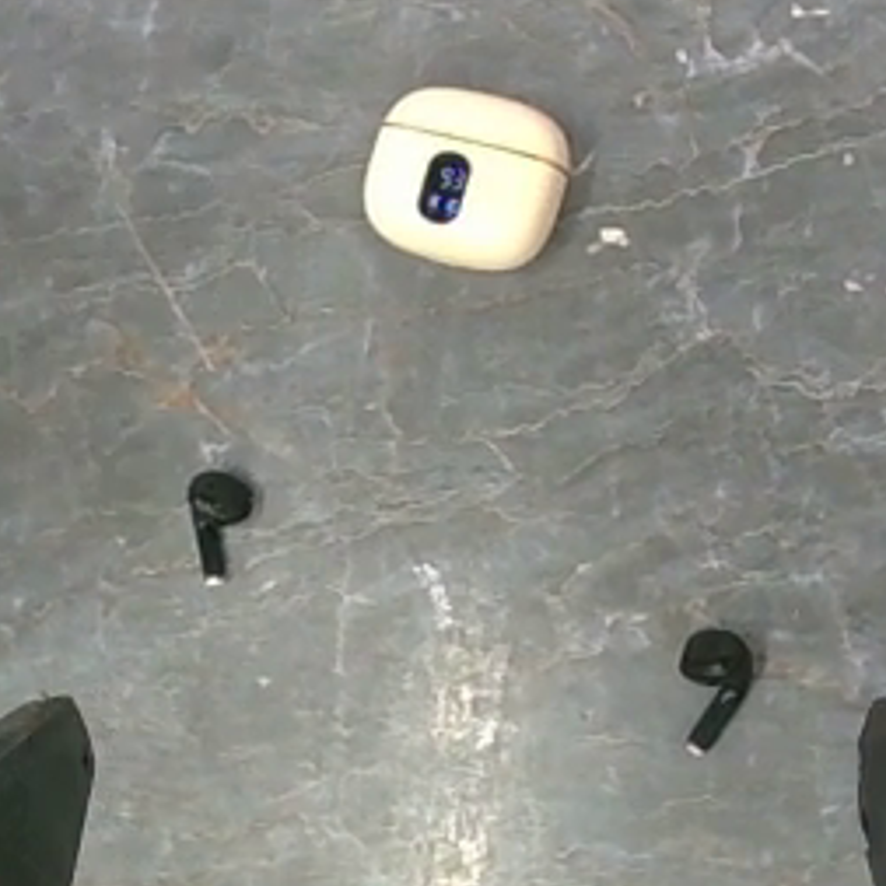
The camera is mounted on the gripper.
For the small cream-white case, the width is 0.051 meters.
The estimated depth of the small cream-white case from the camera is 0.352 meters.
